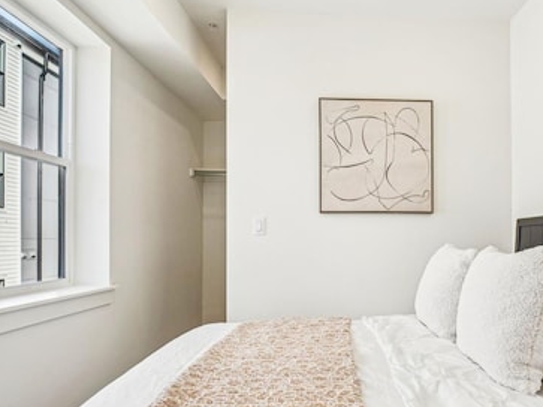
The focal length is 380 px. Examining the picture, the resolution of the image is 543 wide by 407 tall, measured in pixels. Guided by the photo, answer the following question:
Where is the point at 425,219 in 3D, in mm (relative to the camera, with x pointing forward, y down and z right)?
(2412, 102, 1038)

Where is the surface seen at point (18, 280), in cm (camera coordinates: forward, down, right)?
(222, 41, -123)

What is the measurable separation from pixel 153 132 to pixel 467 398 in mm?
2953

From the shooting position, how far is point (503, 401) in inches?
34.7

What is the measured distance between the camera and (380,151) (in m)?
2.46

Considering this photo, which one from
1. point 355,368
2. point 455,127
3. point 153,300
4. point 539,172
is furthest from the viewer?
point 153,300

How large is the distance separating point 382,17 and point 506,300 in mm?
2153

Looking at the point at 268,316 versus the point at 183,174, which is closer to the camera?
the point at 268,316

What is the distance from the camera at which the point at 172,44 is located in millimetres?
2703

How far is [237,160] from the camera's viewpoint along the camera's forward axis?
262cm

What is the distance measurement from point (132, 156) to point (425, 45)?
214cm

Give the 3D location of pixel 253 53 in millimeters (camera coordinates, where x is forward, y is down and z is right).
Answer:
(2690, -952, -74)

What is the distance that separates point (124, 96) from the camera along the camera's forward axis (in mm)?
2893

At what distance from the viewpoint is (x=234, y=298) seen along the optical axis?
2.55 m

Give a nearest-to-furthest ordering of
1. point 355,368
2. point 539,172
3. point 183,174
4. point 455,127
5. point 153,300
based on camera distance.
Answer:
point 355,368 < point 539,172 < point 455,127 < point 153,300 < point 183,174

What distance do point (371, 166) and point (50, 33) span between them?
1.93 meters

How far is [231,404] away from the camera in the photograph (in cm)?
102

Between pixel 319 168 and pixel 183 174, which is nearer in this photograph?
pixel 319 168

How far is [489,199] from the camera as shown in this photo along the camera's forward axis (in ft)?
7.76

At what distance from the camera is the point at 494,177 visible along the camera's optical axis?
237 centimetres

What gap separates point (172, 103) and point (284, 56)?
136 centimetres

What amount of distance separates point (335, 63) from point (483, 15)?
102cm

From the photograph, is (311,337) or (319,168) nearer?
(311,337)
